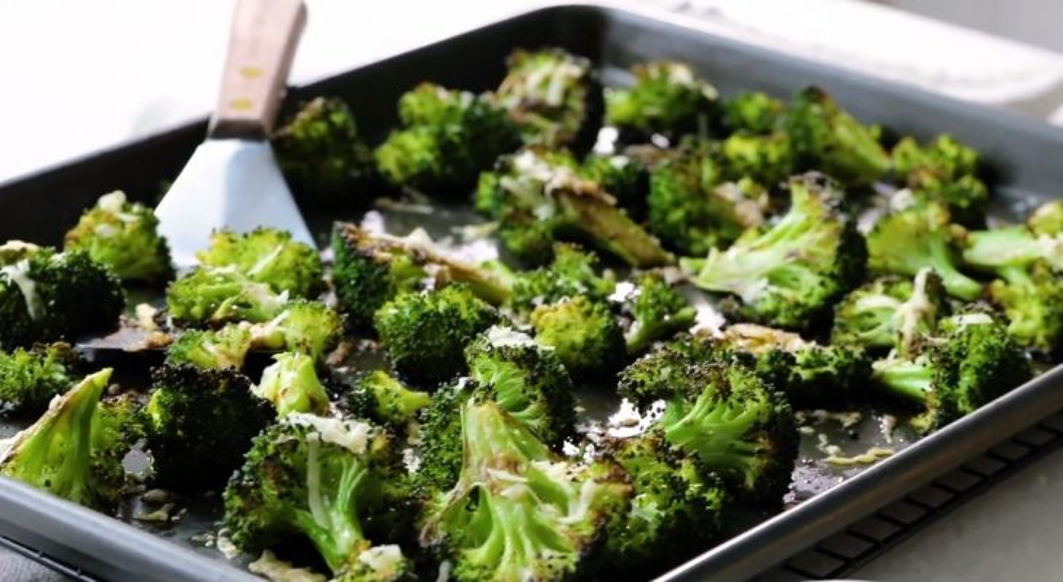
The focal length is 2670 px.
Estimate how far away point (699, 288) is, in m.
1.05
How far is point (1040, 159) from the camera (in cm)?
115.3
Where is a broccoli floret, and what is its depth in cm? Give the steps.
Pixel: (559, 211)
Edges: (479, 181), (670, 256)
Apparent size = √((670 − 479)² + (256 − 181)²) = 205 px
Real size ≈ 8.3 cm
Depth = focal length × real size / apparent size = 2670 × 8.3 / 205 = 108.1 cm
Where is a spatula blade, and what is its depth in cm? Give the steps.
Pixel: (227, 197)
Edges: (159, 218), (283, 179)
Apparent size = √((283 − 159)² + (218 − 179)²) = 130 px
Real size ≈ 5.2 cm
Depth = focal length × real size / apparent size = 2670 × 5.2 / 130 = 106.8 cm
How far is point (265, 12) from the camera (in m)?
1.13
